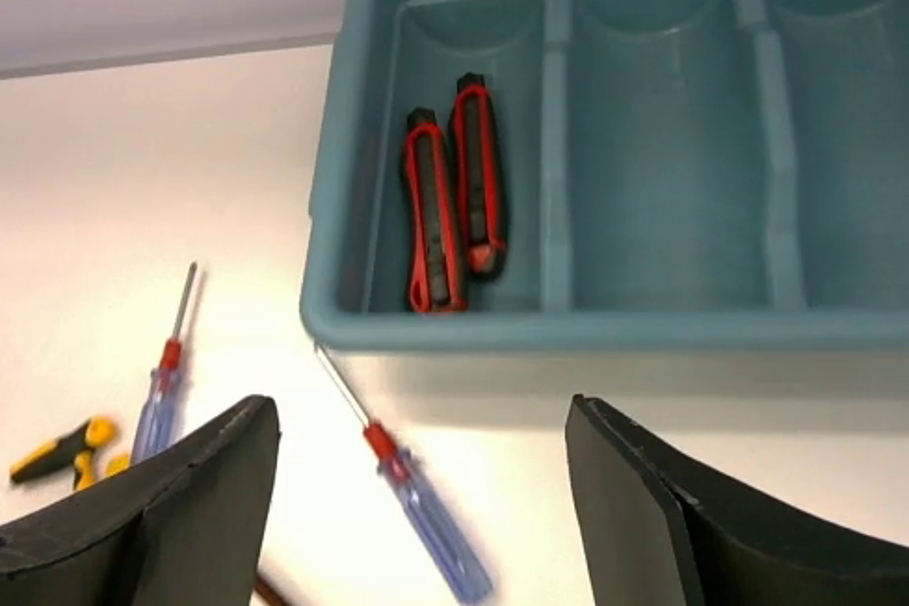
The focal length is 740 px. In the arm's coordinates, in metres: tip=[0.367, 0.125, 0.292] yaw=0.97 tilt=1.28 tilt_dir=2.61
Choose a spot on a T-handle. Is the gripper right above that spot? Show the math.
T-handle: pixel (69, 448)
Going straight down, the gripper lands at: (542, 555)
Error right in the image ≈ -0.312 m
Error up in the image ≈ 0.073 m
Image right, in the arm's axes = (cos(yaw), sin(yaw)) = (cos(0.97), sin(0.97)) = (0.565, 0.825)
Image up, in the arm's axes = (-sin(yaw), cos(yaw)) = (-0.825, 0.565)
Move = error right × image right + error up × image up = -0.312 × (0.565, 0.825) + 0.073 × (-0.825, 0.565) = (-0.237, -0.216) m
Target = tip + move = (0.367, 0.125) + (-0.237, -0.216) = (0.130, -0.091) m
Distance to move = √((-0.237)² + (-0.216)²) = 0.321 m
Lined up (within 0.02 m)? 0.321 ≥ 0.02, so no
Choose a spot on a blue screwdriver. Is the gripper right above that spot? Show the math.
Blue screwdriver: pixel (430, 512)
Going straight down, the gripper lands at: (542, 555)
Error right in the image ≈ -0.061 m
Error up in the image ≈ 0.024 m
Image right, in the arm's axes = (cos(yaw), sin(yaw)) = (cos(0.97), sin(0.97)) = (0.565, 0.825)
Image up, in the arm's axes = (-sin(yaw), cos(yaw)) = (-0.825, 0.565)
Move = error right × image right + error up × image up = -0.061 × (0.565, 0.825) + 0.024 × (-0.825, 0.565) = (-0.054, -0.037) m
Target = tip + move = (0.367, 0.125) + (-0.054, -0.037) = (0.313, 0.088) m
Distance to move = √((-0.054)² + (-0.037)²) = 0.065 m
Lined up (within 0.02 m)? 0.065 ≥ 0.02, so no
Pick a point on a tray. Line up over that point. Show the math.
Tray: pixel (668, 322)
Going straight down, the gripper lands at: (542, 555)
Error right in the image ≈ 0.074 m
Error up in the image ≈ 0.096 m
Image right, in the arm's axes = (cos(yaw), sin(yaw)) = (cos(0.97), sin(0.97)) = (0.565, 0.825)
Image up, in the arm's axes = (-sin(yaw), cos(yaw)) = (-0.825, 0.565)
Move = error right × image right + error up × image up = 0.074 × (0.565, 0.825) + 0.096 × (-0.825, 0.565) = (-0.037, 0.115) m
Target = tip + move = (0.367, 0.125) + (-0.037, 0.115) = (0.330, 0.240) m
Distance to move = √((-0.037)² + 0.115²) = 0.121 m
Lined up before moving (within 0.02 m)? 0.121 ≥ 0.02, so no
